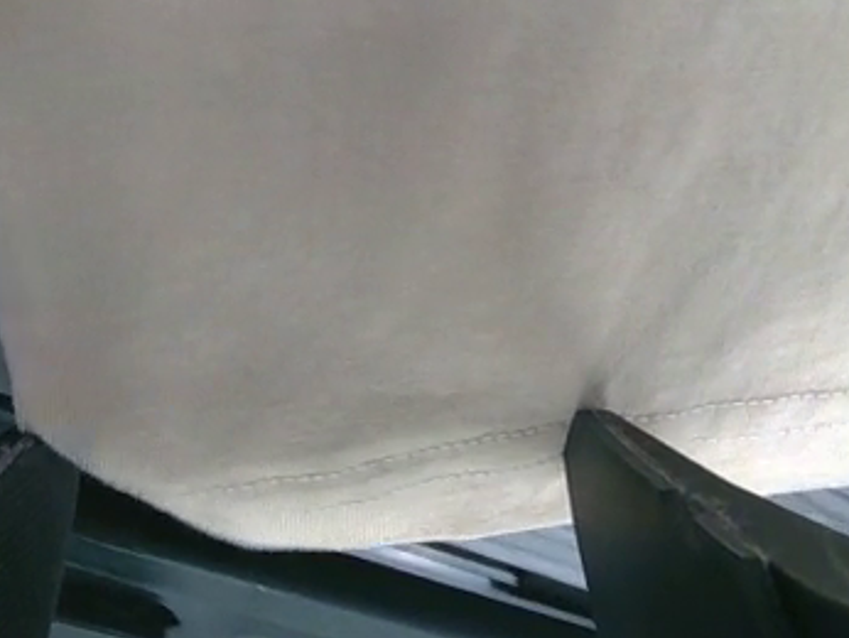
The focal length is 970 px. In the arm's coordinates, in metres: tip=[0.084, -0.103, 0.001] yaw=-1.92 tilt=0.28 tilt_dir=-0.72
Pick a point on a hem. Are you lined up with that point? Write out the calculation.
Hem: at (376, 479)
Where the gripper would land: (331, 430)
Error right in the picture ≈ 0.006 m
Error up in the picture ≈ -0.004 m
Picture right, in the arm's axes = (cos(yaw), sin(yaw)) = (cos(-1.92), sin(-1.92)) = (-0.342, -0.940)
Picture up, in the arm's axes = (-sin(yaw), cos(yaw)) = (0.940, -0.342)
Move = error right × picture right + error up × picture up = 0.006 × (-0.342, -0.940) + (-0.004) × (0.940, -0.342) = (-0.006, -0.004) m
Goal = tip + move = (0.084, -0.103) + (-0.006, -0.004) = (0.078, -0.107) m
Length of the move = √((-0.006)² + (-0.004)²) = 0.007 m
Lined up (within 0.02 m)? 0.007 < 0.02, so yes
